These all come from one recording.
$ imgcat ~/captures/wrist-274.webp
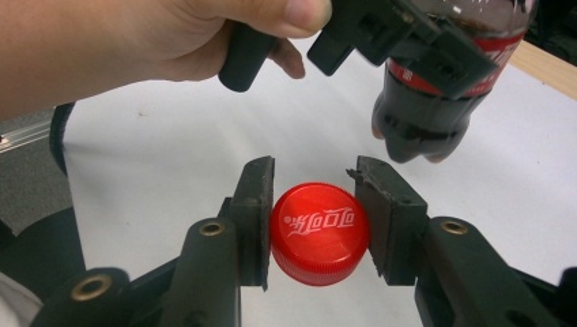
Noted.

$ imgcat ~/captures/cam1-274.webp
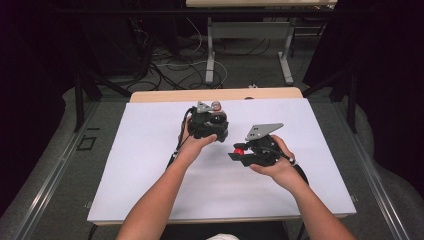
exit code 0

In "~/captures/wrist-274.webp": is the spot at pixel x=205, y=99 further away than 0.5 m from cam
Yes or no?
no
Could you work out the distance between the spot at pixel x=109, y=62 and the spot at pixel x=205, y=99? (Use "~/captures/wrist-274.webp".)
0.156 m
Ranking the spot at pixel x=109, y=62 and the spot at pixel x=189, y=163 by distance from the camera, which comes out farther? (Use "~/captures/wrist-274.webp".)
the spot at pixel x=189, y=163
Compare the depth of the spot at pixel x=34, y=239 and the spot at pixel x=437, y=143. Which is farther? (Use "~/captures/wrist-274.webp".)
the spot at pixel x=34, y=239
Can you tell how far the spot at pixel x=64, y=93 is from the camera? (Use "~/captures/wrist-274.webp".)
0.200 m
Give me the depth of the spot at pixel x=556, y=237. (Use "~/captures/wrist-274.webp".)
0.228 m
